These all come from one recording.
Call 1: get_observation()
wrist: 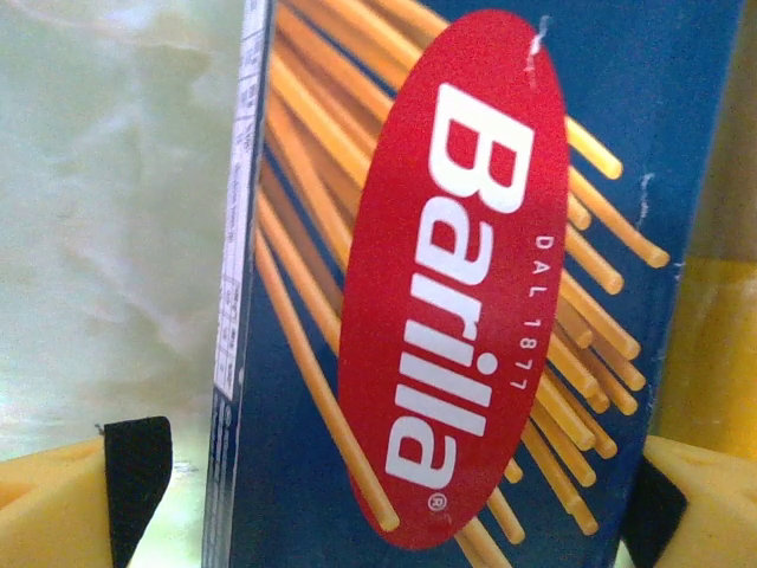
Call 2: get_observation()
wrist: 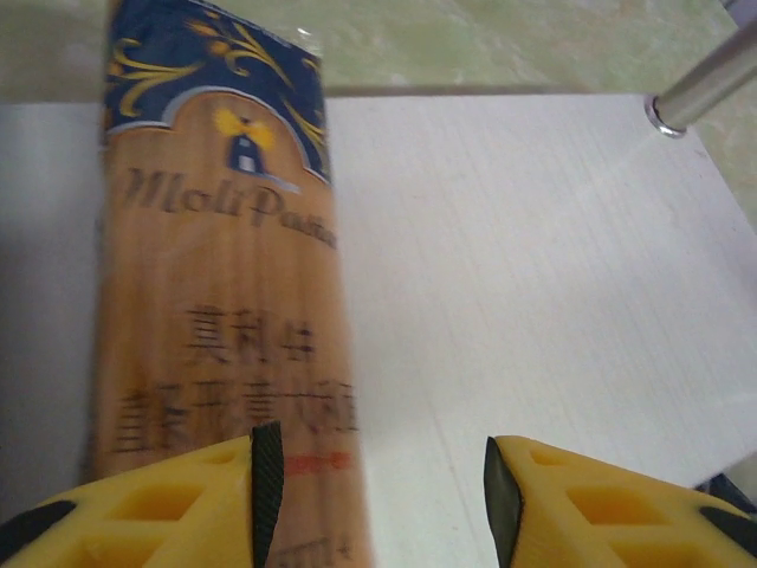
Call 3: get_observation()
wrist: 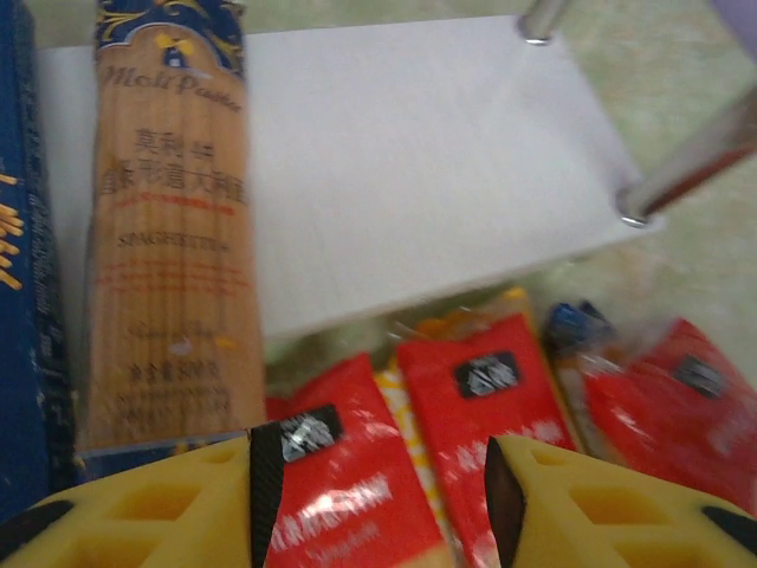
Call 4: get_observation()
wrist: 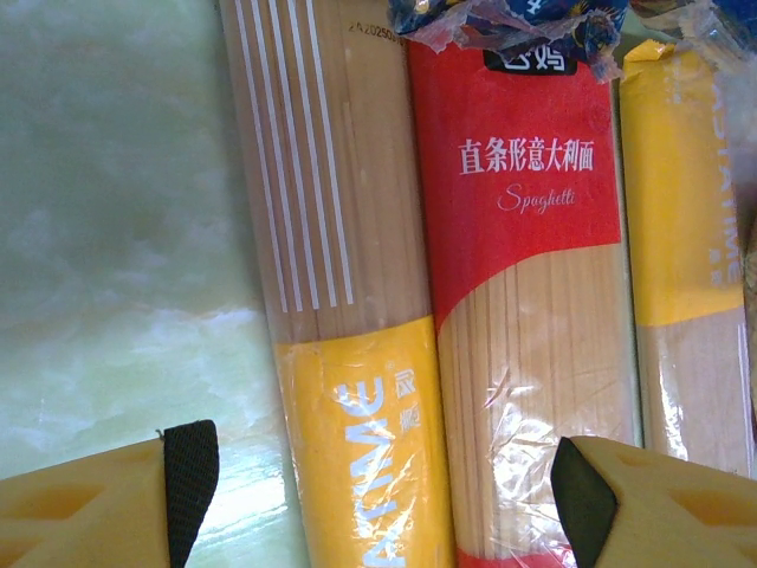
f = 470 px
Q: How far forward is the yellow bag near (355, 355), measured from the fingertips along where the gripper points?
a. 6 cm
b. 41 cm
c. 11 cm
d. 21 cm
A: a. 6 cm
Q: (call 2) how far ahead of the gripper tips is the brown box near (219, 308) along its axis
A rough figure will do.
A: 4 cm
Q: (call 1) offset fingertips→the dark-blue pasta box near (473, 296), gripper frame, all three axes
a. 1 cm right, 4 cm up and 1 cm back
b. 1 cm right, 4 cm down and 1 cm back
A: a. 1 cm right, 4 cm up and 1 cm back
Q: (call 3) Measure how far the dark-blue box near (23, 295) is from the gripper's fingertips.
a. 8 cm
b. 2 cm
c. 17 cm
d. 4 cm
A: c. 17 cm
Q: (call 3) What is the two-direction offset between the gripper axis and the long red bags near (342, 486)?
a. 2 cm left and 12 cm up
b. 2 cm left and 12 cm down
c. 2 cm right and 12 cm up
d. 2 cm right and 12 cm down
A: b. 2 cm left and 12 cm down
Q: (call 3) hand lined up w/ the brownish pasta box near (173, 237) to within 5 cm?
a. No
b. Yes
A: a. No
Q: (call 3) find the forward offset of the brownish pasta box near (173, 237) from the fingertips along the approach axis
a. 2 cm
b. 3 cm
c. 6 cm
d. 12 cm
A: d. 12 cm
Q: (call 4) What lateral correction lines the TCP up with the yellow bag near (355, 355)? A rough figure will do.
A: 1 cm left
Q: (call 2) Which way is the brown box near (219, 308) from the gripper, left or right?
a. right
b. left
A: b. left
